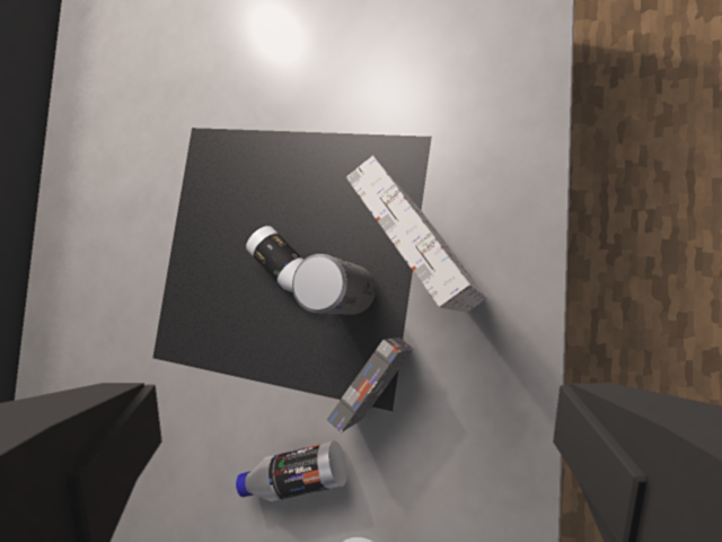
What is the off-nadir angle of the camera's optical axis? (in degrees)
19
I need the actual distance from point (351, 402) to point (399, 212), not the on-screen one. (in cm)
25.1
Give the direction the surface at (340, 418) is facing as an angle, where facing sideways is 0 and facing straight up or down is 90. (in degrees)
90
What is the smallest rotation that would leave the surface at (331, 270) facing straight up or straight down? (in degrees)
1
